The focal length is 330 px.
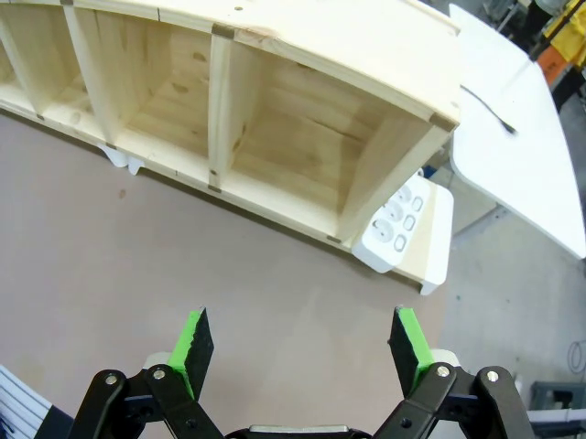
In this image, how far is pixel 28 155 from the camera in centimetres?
48.2

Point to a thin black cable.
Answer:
[485,106]

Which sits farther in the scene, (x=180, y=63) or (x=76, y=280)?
(x=180, y=63)

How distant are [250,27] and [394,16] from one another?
16.6cm

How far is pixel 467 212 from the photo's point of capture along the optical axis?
71.04 inches

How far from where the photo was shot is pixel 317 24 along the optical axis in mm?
249

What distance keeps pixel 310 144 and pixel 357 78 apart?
0.295 m

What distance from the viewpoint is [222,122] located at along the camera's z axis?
341 millimetres

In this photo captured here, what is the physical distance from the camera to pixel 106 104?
389 millimetres

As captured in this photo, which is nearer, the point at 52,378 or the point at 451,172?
the point at 52,378

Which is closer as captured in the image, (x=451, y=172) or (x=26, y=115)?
(x=26, y=115)

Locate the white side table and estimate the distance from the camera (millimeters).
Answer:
(522, 155), 840 millimeters

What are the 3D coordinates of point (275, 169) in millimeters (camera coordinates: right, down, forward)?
(-28, -86, 498)

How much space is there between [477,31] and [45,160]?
1.686 m

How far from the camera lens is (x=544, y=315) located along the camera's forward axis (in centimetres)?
172.8

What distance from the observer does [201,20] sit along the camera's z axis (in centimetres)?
22.8

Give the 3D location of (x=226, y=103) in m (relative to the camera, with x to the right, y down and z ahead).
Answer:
(-0.068, -0.125, 0.319)

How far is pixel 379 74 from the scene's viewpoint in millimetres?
234

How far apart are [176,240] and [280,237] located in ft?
0.543
